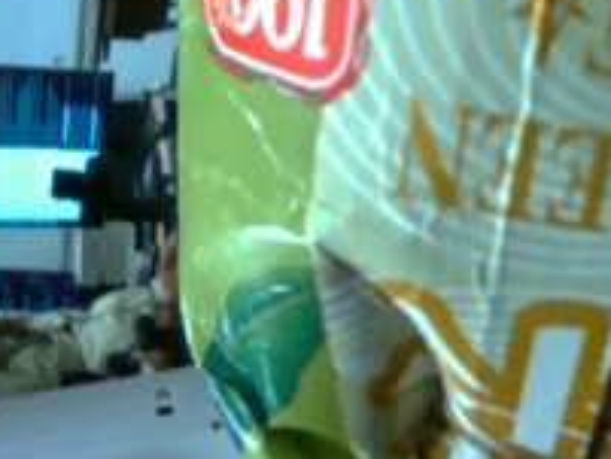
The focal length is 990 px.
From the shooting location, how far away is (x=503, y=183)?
0.06m

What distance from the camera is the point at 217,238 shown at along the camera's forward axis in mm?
74

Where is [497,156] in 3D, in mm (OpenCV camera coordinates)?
(12, -4, 59)

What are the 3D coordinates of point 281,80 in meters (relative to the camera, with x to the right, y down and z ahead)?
(-0.001, -0.010, 0.064)

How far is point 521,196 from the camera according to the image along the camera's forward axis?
0.06m

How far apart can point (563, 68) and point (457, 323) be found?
0.73 inches

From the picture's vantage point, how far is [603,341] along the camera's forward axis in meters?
0.06

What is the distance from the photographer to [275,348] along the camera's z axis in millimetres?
73

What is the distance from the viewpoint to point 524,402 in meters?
0.07

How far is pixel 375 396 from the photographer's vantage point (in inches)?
2.76

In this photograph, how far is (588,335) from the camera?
0.06 m

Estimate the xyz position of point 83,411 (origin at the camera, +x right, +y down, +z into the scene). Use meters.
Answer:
(-0.103, 0.086, 0.517)

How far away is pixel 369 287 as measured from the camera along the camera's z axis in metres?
0.07
